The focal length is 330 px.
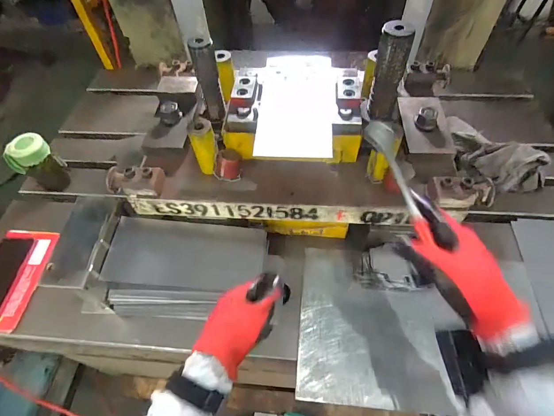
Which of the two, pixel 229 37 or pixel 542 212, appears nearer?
pixel 542 212

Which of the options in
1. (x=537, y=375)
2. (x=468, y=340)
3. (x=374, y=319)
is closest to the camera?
(x=537, y=375)

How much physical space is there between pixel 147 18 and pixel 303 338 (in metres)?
0.92

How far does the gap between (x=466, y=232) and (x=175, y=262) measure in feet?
1.65

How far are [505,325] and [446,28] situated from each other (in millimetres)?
859

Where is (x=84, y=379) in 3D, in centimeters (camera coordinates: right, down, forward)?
(-85.5, 75.9, 146.5)

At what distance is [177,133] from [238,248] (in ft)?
0.87

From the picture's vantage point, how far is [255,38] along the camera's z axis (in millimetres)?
2200

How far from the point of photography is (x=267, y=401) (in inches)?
48.26

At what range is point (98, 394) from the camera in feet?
4.83

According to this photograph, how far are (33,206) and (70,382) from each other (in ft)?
3.28

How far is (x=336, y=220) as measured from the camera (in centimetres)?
57.5

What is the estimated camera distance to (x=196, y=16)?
104.5cm

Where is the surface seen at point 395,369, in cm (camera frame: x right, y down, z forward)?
(18.6, 25.3, 51.8)

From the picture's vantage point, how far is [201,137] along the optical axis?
53.4 centimetres

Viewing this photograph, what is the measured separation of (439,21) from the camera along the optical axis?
874mm

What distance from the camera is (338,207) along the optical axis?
54.7 centimetres

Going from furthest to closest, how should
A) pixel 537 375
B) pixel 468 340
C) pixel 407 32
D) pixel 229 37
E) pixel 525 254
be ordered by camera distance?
1. pixel 229 37
2. pixel 525 254
3. pixel 407 32
4. pixel 468 340
5. pixel 537 375

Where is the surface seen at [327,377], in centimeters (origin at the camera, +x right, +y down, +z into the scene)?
(7.9, 26.7, 52.0)

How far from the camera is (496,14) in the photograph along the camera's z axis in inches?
32.71

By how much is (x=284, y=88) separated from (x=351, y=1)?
1.79m

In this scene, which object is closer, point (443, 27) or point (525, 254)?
point (525, 254)
